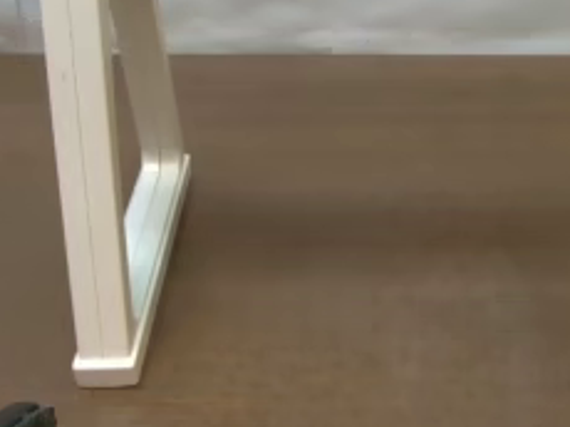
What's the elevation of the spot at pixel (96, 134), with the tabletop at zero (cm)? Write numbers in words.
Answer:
eleven centimetres
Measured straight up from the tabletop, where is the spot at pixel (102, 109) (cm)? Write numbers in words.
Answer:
eleven centimetres
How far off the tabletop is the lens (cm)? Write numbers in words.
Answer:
twenty-six centimetres
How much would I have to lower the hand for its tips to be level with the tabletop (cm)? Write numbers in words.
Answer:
eighteen centimetres
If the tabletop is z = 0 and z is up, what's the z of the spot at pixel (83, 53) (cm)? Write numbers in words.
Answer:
thirteen centimetres
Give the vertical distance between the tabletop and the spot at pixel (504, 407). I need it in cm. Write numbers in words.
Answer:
zero centimetres
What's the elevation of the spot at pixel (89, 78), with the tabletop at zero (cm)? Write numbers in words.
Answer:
thirteen centimetres
